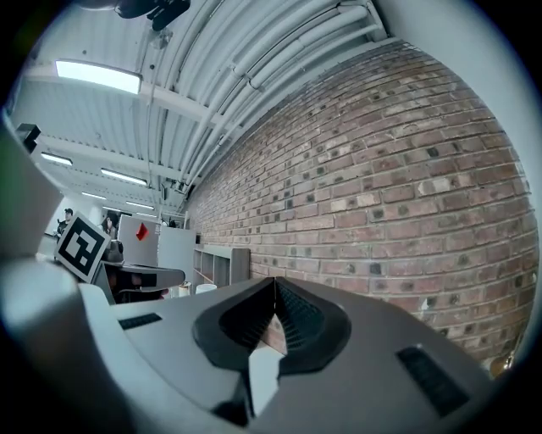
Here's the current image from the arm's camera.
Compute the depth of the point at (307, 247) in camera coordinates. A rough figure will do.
~53 cm
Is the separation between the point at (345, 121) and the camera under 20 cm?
no
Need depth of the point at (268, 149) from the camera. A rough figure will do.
~87 cm
